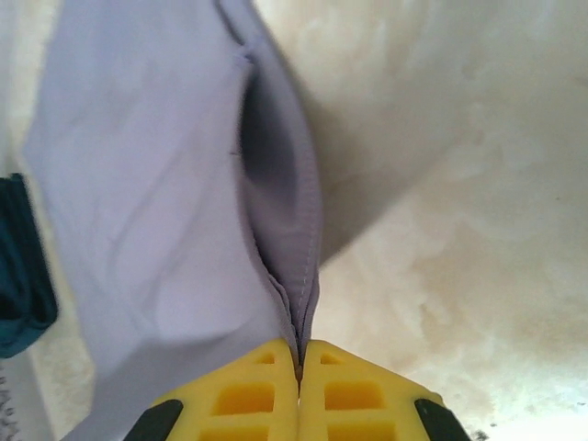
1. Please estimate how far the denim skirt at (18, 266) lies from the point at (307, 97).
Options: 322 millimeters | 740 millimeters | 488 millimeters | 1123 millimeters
488 millimeters
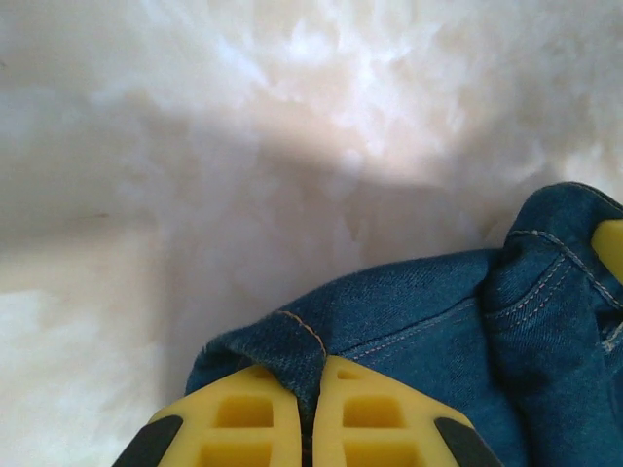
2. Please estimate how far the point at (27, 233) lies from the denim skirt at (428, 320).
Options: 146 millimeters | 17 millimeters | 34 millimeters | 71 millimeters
146 millimeters
